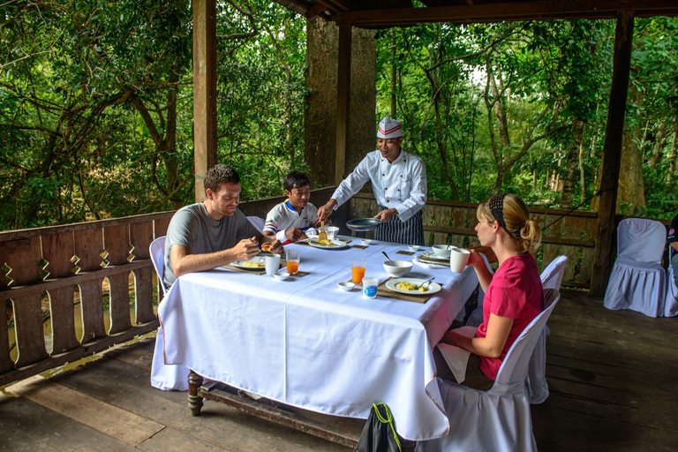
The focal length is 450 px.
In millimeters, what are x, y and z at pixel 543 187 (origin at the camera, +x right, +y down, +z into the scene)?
(5303, -996, 11562)

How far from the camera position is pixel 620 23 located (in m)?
4.34

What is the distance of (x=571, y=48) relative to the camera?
5.68 metres

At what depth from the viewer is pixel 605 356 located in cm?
339

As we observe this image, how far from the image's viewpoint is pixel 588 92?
18.0 ft

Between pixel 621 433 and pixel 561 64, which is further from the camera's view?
pixel 561 64

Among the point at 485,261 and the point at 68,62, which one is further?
the point at 68,62

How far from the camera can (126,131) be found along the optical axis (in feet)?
18.1

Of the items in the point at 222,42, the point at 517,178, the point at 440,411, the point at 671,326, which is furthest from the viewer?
the point at 517,178

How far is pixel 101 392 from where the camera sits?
259 centimetres

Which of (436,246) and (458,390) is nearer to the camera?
(458,390)

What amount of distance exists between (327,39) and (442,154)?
2491 millimetres

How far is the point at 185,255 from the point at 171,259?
75 millimetres

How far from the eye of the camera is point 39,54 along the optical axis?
14.2ft

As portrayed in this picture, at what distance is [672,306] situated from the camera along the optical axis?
4.25m

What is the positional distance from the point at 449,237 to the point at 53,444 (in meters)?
4.41

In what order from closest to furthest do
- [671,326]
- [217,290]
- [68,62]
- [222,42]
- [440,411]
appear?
[440,411] < [217,290] < [671,326] < [68,62] < [222,42]

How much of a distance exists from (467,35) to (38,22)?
557 cm

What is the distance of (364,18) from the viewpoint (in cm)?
489

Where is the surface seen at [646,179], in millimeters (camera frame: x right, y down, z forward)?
(6198, -934, 8977)

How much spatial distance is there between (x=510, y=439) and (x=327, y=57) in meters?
5.59

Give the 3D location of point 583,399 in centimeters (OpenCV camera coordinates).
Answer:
(149, 106, 273)

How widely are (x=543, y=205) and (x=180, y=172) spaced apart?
22.3 feet
